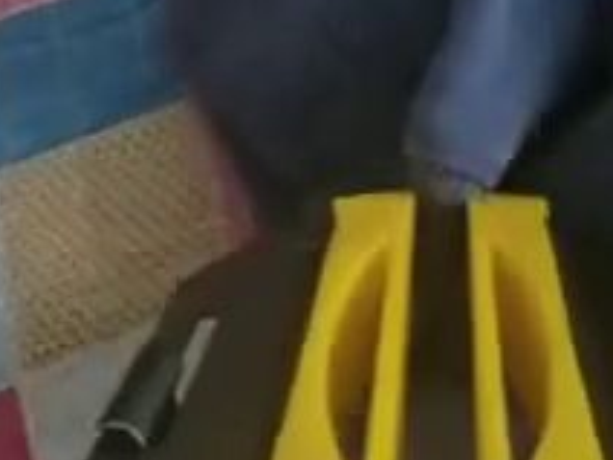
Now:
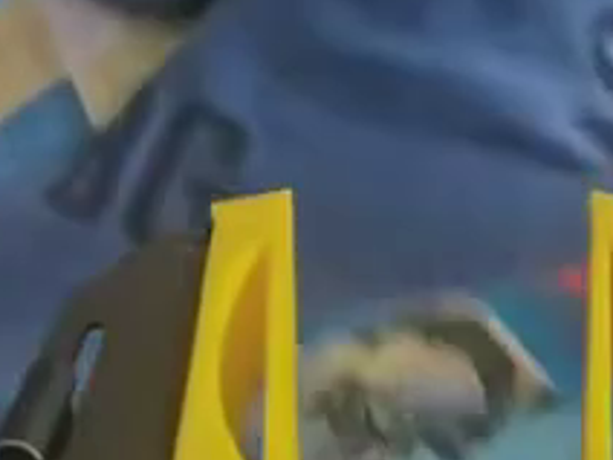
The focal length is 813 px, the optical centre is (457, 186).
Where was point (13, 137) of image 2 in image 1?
out of view
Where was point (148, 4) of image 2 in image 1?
out of view
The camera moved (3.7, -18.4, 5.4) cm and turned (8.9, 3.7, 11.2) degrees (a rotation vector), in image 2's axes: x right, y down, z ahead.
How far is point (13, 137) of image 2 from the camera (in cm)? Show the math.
Same point in image 1: out of view, so can't triangulate
Depth: about 33.8 cm
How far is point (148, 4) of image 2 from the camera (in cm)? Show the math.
Same point in image 1: out of view, so can't triangulate
Depth: about 37.4 cm
